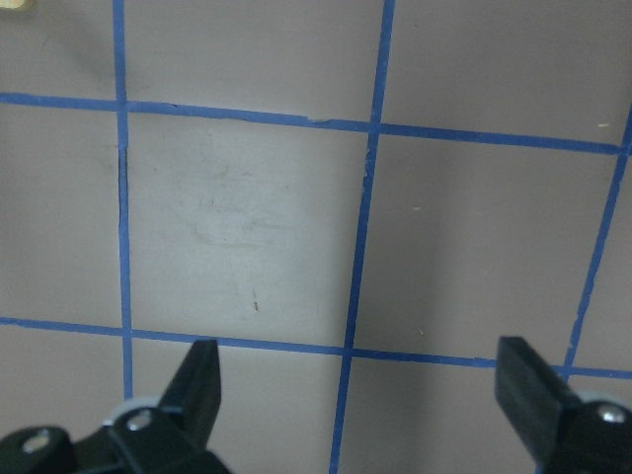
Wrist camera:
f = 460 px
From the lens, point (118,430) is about 9 cm away.
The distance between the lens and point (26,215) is 46 cm.
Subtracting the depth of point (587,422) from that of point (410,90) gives 33 cm.
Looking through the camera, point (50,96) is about 43 cm away.
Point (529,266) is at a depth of 47 cm.
